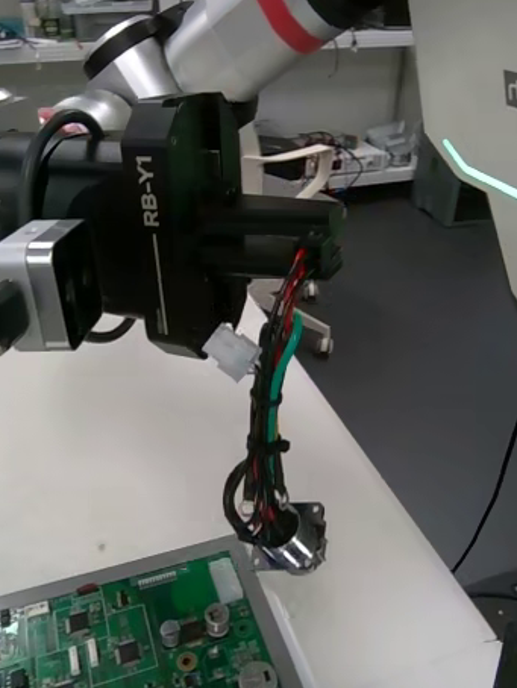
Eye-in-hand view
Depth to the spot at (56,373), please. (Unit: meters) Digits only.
0.759
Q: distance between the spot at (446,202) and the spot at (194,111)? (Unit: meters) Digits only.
3.462
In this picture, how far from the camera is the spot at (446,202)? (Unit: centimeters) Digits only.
346.4
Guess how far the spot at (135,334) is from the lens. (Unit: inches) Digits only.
33.1
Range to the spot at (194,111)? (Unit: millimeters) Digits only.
262
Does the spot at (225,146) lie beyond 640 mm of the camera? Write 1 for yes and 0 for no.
0
